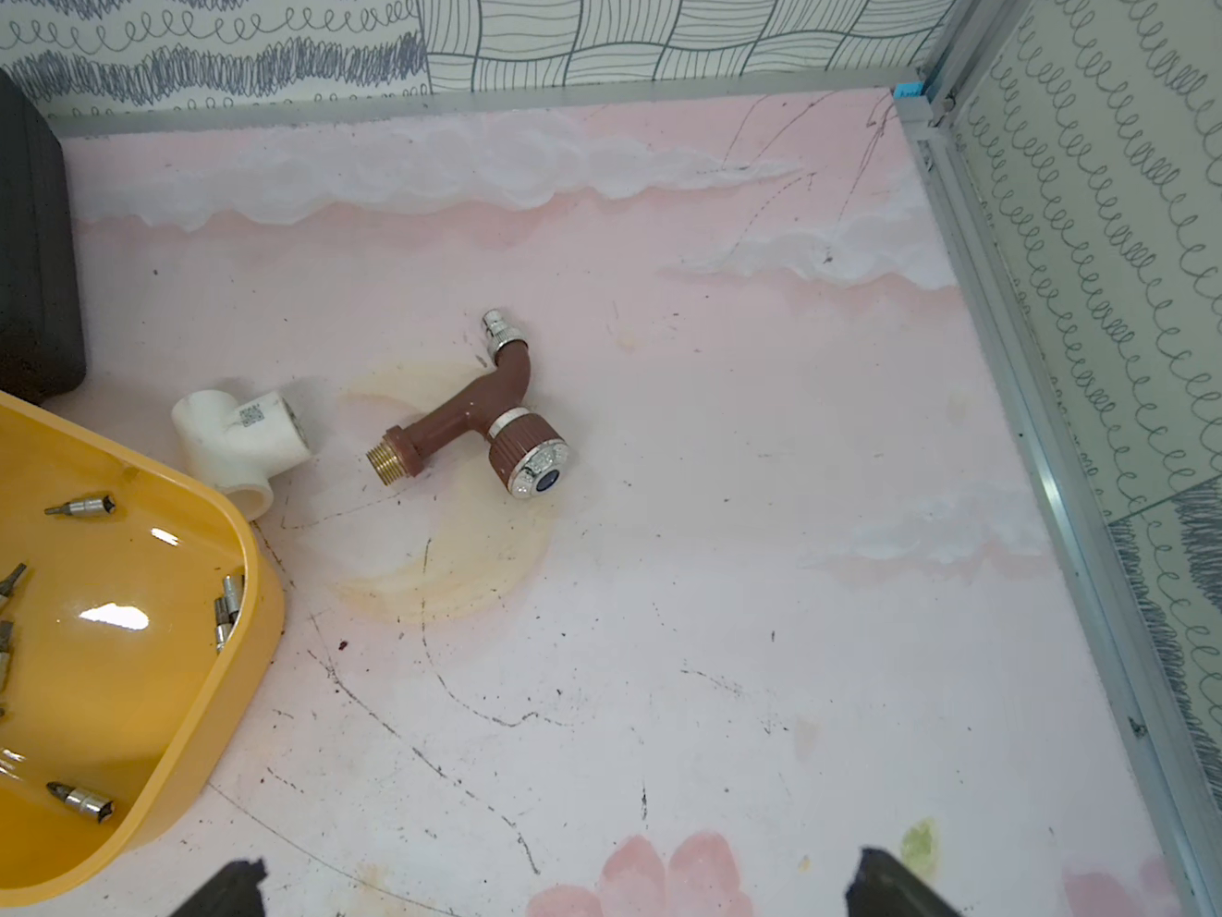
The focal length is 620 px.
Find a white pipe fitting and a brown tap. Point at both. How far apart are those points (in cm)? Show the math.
White pipe fitting: pixel (240, 440), depth ~ 31.4 cm
Brown tap: pixel (531, 456), depth ~ 31.3 cm
Gap in the image plane ~ 14.7 cm
Depth gap = 31.4 - 31.3 = 0.1 cm
Straight-line distance = sqrt(gap in the image plane**2 + depth gap**2) = sqrt(14.7**2 + 0.1**2) = 14.7 cm
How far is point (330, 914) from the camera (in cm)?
28.2
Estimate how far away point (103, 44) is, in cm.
40.4
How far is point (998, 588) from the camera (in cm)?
33.7
